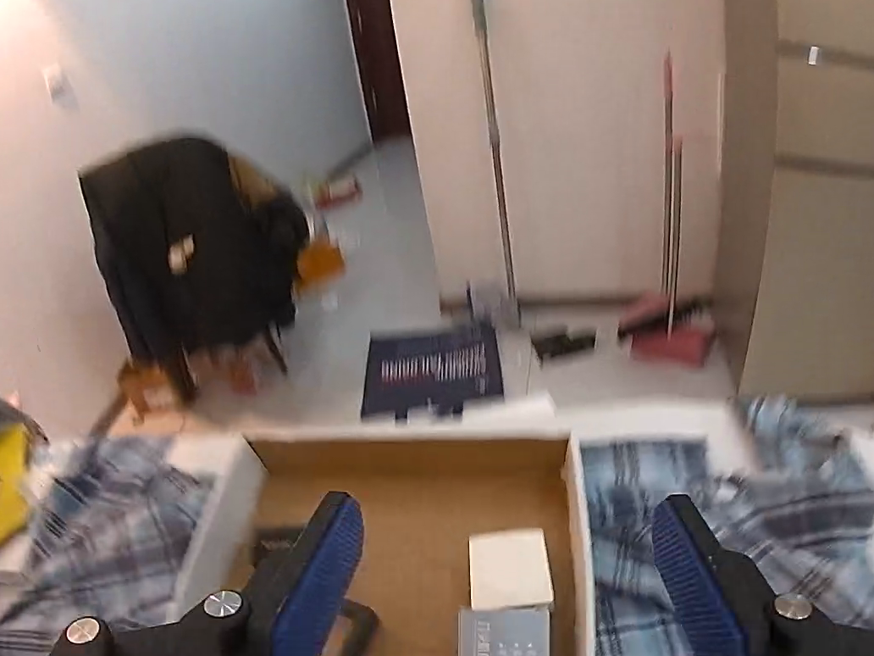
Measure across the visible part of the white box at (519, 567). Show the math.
Actual size ≈ 4.5 cm
Endpoints: (469, 573), (549, 565)
Size in pixels = √((549 - 469)² + (573 - 565)²) = 80 px
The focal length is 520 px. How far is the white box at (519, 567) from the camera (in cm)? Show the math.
Distance = focal length · actual size / size in pixels = 520 · 4.5 / 80 = 29.2 cm
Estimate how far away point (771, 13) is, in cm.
76.8
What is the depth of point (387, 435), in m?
0.337
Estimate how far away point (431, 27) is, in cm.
125.1
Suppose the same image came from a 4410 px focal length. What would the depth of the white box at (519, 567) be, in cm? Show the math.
Distance = focal length · actual size / size in pixels = 4410 · 4.5 / 80 = 248.1 cm
